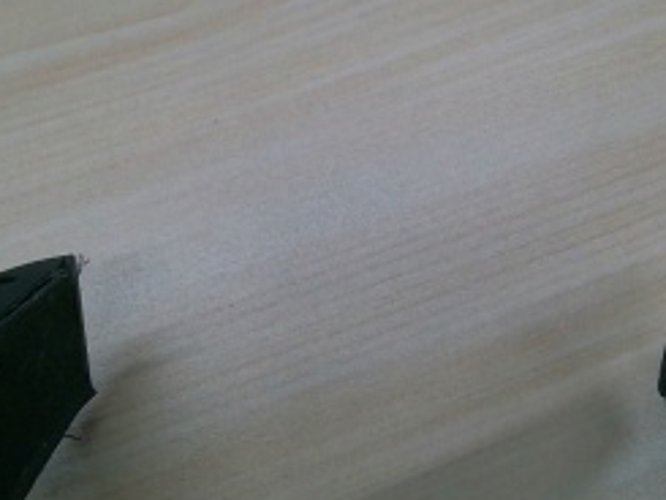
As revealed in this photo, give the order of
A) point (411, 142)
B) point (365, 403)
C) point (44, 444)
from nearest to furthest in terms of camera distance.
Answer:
point (44, 444) → point (365, 403) → point (411, 142)

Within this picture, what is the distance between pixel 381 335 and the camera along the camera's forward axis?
0.108 m

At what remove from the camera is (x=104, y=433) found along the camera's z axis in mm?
99

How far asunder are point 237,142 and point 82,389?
0.184ft

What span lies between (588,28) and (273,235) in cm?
8.9

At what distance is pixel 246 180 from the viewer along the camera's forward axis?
119 millimetres

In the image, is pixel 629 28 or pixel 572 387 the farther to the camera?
pixel 629 28

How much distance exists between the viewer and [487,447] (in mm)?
101

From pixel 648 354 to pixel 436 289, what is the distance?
0.040 m

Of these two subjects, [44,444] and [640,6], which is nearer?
[44,444]

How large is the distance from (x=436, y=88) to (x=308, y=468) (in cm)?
8.3

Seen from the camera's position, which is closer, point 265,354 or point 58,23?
point 265,354

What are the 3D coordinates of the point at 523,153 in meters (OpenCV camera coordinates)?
(0.040, -0.020, 0.124)

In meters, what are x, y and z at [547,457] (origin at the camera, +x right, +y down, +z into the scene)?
(0.036, 0.035, 0.101)

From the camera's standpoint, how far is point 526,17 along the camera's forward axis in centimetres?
13.8

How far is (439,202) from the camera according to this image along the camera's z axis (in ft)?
0.389

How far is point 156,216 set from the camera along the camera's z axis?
0.377ft

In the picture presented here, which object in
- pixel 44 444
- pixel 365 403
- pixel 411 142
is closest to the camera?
pixel 44 444

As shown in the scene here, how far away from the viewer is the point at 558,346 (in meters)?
0.108

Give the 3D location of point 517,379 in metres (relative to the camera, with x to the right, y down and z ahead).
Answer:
(0.033, 0.023, 0.106)

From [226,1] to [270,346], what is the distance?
8.2 centimetres

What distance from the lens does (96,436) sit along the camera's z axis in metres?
0.099
